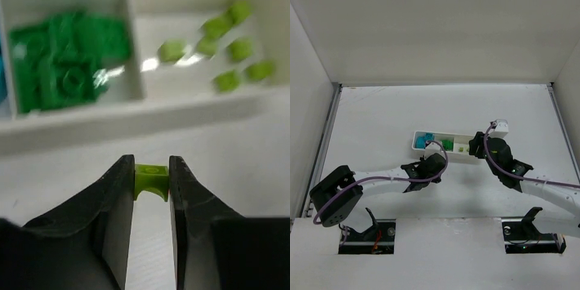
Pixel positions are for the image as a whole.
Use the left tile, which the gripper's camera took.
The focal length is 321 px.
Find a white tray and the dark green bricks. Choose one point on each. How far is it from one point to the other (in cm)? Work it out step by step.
White tray: pixel (152, 114), depth ≈ 27.2 cm
Dark green bricks: pixel (70, 62), depth ≈ 23.0 cm
Offset in the image plane ≈ 6.7 cm
Depth offset = 27.2 - 23.0 = 4.2 cm
Distance = √(offset in the image plane² + depth offset²) = √(6.7² + 4.2²) = 7.9 cm
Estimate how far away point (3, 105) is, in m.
0.224
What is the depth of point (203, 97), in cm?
28.0
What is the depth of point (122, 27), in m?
0.245
